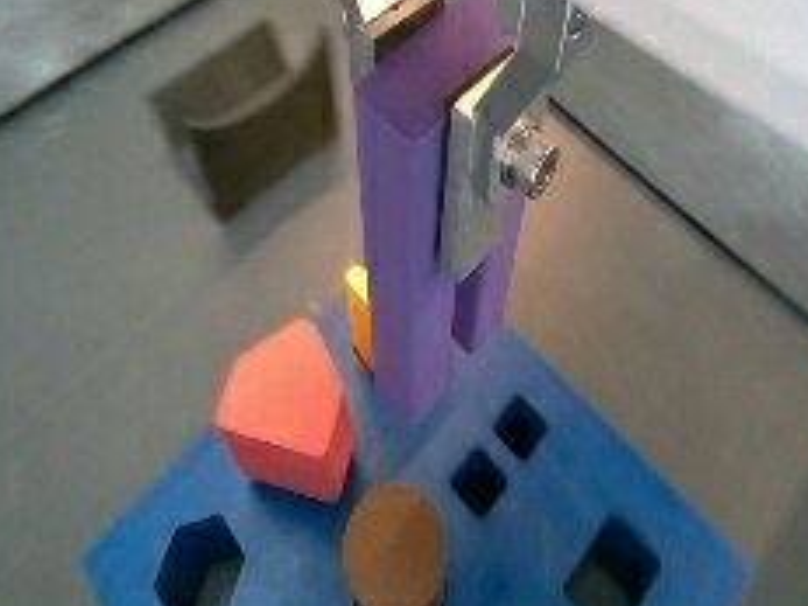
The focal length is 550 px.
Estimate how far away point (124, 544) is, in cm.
27.2
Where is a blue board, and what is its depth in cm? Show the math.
Pixel: (575, 520)
Endpoints: (110, 534), (715, 534)
Apparent size = 715 − 110 = 605 px
Actual size ≈ 29.6 cm
Depth = focal length × actual size / apparent size = 550 × 29.6 / 605 = 26.9 cm
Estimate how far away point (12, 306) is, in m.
0.407
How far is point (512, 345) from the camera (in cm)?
31.1
